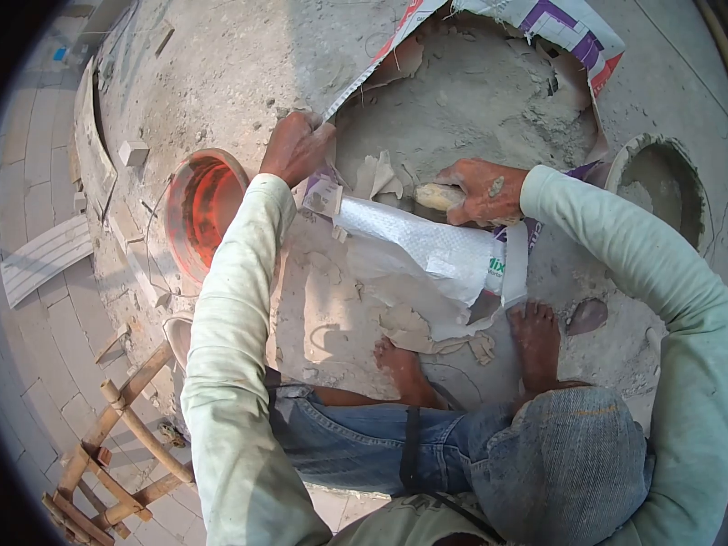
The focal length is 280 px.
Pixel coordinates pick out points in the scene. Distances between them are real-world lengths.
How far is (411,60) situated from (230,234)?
0.345m

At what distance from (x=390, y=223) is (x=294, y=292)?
341 millimetres

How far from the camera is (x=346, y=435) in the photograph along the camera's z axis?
0.310 metres

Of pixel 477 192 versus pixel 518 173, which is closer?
pixel 518 173

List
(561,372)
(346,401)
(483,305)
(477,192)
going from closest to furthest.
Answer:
(477,192), (346,401), (483,305), (561,372)

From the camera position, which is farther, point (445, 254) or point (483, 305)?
point (483, 305)

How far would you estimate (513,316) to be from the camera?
0.455 metres

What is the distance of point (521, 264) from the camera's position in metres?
0.329

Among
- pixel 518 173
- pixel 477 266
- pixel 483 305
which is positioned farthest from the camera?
pixel 483 305

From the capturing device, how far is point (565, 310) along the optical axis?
435 millimetres

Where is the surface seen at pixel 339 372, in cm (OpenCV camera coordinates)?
(-6.3, 23.4, 63.2)

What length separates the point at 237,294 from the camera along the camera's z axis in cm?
23.6

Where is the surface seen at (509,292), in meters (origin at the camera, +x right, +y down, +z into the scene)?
(0.193, 0.026, 0.335)

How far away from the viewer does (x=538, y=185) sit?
0.691 ft

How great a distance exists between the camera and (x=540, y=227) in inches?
15.01

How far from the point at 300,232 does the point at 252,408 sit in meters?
0.370

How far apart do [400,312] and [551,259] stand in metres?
0.301

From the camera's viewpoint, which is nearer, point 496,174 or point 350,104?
point 496,174

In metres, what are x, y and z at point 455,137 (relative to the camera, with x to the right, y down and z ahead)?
(0.139, -0.215, 0.386)

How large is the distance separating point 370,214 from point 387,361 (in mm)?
357

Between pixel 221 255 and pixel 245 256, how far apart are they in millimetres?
28

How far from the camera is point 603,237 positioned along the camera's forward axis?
0.570 feet

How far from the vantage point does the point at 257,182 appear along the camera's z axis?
0.260 metres
